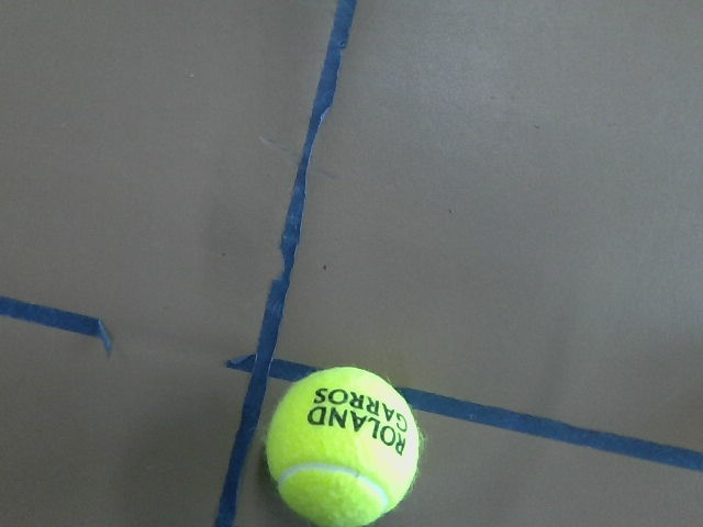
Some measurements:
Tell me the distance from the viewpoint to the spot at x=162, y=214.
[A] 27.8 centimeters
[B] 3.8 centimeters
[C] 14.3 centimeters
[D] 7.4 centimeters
A
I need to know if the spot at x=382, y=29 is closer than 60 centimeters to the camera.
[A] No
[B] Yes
B
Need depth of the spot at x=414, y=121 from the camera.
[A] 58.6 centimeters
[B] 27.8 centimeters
B
